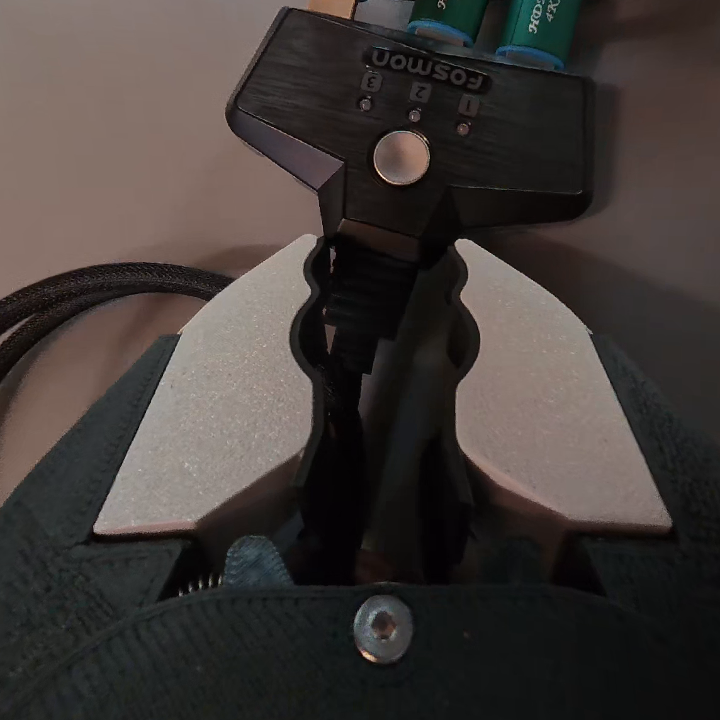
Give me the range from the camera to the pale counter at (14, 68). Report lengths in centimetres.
About 21.1 cm from the camera.
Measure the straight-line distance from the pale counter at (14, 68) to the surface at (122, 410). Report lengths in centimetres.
About 21.7 cm, straight-line.
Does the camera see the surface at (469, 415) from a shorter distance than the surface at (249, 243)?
yes
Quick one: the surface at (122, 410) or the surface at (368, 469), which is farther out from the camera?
It would be the surface at (368, 469).
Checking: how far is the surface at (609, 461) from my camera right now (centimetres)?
Roughly 7.1 cm from the viewpoint.
